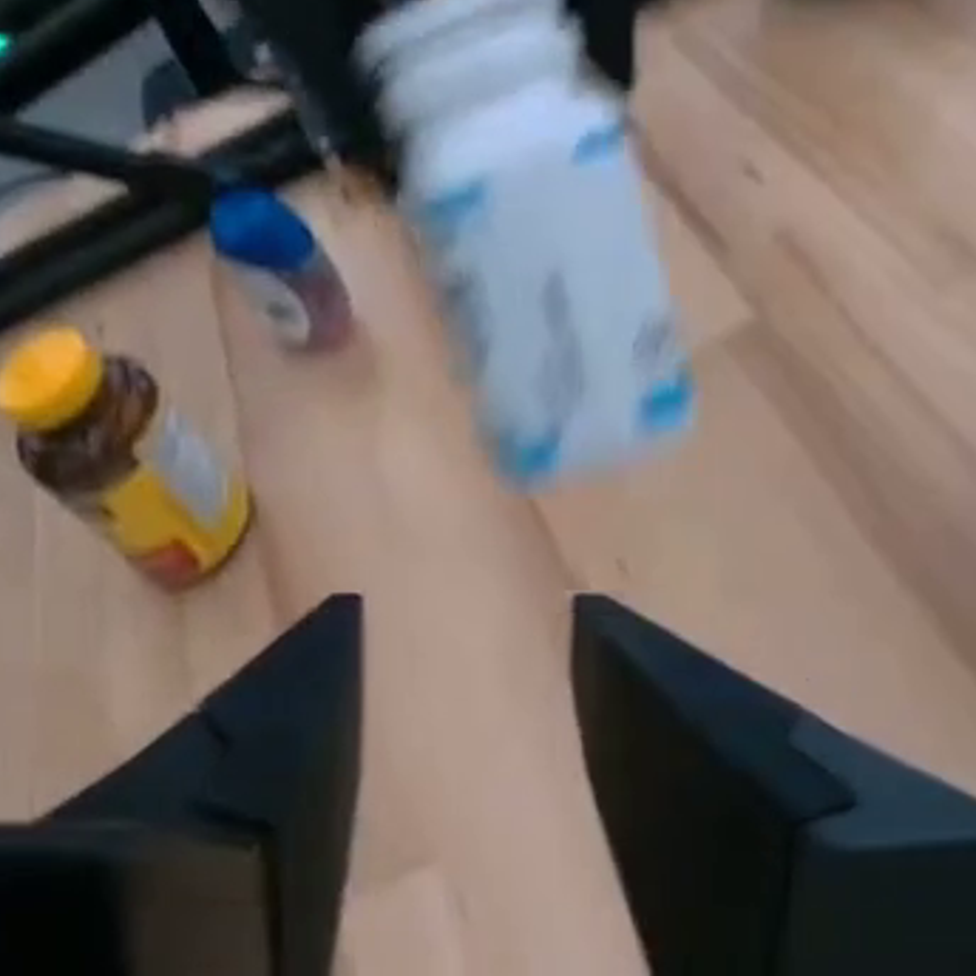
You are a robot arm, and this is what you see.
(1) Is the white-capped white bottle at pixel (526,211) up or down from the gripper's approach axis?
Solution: up
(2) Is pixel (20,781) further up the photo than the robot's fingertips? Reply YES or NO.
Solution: NO.
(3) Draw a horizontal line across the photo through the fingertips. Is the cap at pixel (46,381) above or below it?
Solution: Above.
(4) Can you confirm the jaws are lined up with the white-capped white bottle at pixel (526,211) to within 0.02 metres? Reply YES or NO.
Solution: NO.
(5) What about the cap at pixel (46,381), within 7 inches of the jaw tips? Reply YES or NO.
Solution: NO.
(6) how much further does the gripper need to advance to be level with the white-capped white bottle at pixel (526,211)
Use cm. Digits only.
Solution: 6.1
